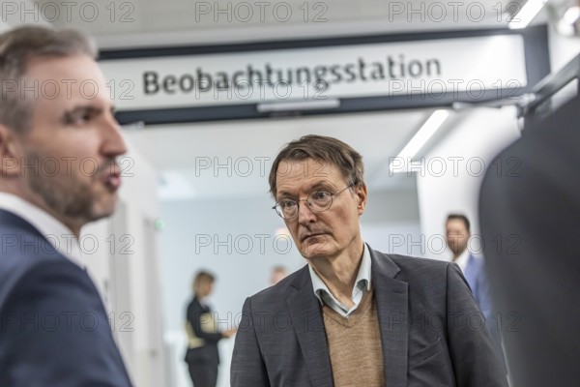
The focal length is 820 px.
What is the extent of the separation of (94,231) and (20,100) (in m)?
5.06

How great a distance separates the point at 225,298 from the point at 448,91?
8.64 m

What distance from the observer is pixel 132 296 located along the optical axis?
776 cm

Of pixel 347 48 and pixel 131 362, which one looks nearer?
pixel 347 48

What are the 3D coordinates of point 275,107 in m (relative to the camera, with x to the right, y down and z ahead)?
(-0.09, -0.53, 5.14)

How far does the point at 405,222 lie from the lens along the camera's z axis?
695 cm

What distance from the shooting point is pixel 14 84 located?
81 centimetres

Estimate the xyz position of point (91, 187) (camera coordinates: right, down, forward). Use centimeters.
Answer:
(-20, -1, 81)

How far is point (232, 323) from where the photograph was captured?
426 inches

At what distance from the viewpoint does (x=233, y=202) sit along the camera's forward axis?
531 inches

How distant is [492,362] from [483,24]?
13.2 feet

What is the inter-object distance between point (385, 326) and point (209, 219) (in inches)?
472

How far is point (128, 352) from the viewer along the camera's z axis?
7.01m

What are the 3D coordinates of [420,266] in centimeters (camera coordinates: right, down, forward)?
(27, 15, 171)

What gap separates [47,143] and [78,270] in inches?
5.4

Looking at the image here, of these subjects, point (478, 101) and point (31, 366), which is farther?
point (478, 101)

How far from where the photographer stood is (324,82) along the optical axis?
5223mm

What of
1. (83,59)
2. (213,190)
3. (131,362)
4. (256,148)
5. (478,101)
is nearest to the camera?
(83,59)

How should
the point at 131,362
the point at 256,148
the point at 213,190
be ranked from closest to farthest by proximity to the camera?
the point at 131,362, the point at 256,148, the point at 213,190

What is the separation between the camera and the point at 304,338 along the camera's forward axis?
1647mm

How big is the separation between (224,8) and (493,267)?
4.34 metres

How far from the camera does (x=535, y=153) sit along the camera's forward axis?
0.73m
